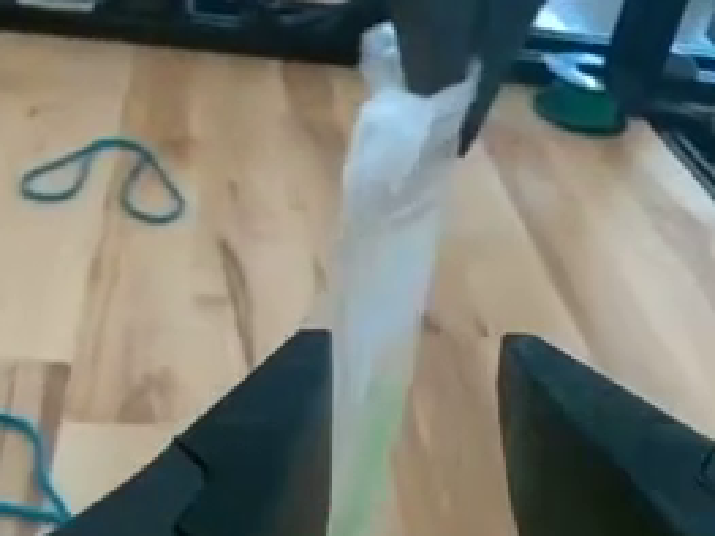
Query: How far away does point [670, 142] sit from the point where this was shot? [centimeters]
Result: I'd estimate 61.1 cm.
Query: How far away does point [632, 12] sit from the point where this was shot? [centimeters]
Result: I'd estimate 62.4 cm.
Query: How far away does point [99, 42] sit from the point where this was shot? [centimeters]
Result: I'd estimate 58.6 cm.
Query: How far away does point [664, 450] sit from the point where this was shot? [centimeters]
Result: I'd estimate 7.5 cm.
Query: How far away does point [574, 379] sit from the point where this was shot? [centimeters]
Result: I'd estimate 9.1 cm.
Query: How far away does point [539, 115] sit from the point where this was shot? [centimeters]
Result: I'd estimate 60.5 cm.
